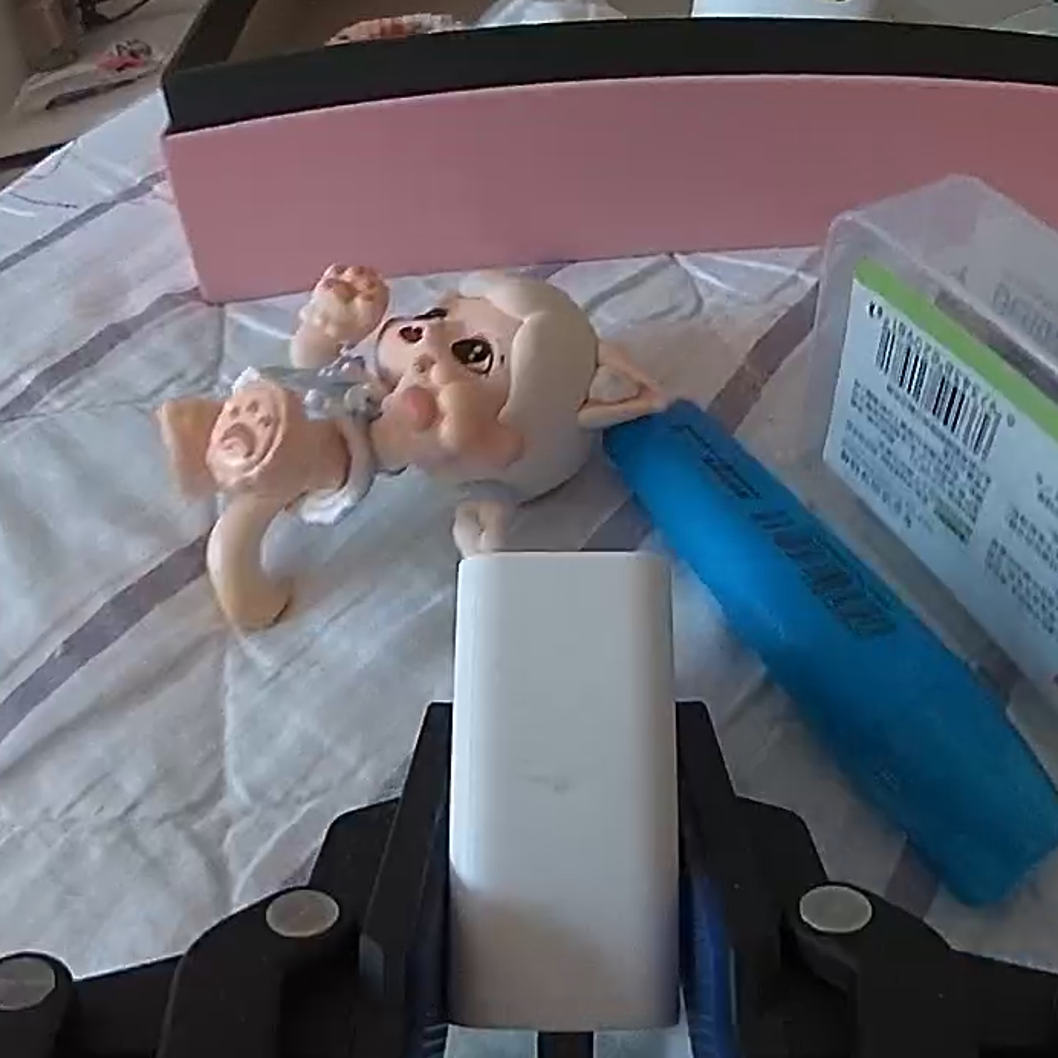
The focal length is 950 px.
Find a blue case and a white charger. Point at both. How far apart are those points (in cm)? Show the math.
Blue case: pixel (824, 662), depth ≈ 12.7 cm
White charger: pixel (564, 785), depth ≈ 9.0 cm
Difference across the image ≈ 3.7 cm
Depth difference = 12.7 − 9.0 = 3.7 cm
Total distance = √(difference across the image² + depth difference²) = √(3.7² + 3.7²) = 5.2 cm
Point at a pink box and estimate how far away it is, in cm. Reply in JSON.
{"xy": [702, 188], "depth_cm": 20.9}
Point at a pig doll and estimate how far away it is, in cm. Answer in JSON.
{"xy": [427, 418], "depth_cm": 13.6}
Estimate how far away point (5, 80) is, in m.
1.016
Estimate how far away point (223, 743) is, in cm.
13.2
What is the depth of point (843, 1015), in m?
0.067
